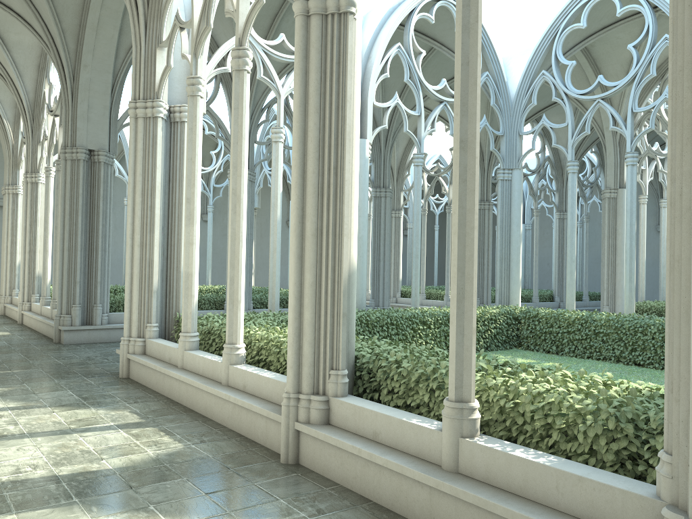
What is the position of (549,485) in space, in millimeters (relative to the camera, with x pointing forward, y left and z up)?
(3309, -1125, -1248)

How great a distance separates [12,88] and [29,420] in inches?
508

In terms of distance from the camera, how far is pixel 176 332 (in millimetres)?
8914

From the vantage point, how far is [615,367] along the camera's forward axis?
10240 millimetres

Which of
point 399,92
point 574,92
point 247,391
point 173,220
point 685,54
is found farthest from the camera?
point 399,92

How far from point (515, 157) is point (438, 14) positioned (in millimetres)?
3714

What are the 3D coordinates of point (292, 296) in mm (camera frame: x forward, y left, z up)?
(5095, 451, -313)

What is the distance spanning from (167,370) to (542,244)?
29123mm

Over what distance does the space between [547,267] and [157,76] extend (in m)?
28.1

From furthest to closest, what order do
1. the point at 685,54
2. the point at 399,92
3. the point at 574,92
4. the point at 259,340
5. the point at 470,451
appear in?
the point at 399,92 → the point at 574,92 → the point at 259,340 → the point at 470,451 → the point at 685,54

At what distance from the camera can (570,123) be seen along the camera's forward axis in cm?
1271

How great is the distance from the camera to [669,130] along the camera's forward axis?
2.92 m

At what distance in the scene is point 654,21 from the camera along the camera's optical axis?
11.4 meters

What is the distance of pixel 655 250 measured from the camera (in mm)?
28339

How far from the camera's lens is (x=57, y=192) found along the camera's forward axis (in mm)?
13983

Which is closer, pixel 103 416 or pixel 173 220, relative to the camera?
pixel 103 416

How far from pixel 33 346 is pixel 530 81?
1196 cm

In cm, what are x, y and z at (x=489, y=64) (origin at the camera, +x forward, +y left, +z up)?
(1360, -326, 443)

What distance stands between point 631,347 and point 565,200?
44.9ft

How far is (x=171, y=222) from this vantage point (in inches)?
355

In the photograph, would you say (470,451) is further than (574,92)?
No

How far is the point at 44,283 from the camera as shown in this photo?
49.1 ft

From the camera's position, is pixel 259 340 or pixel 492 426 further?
pixel 259 340
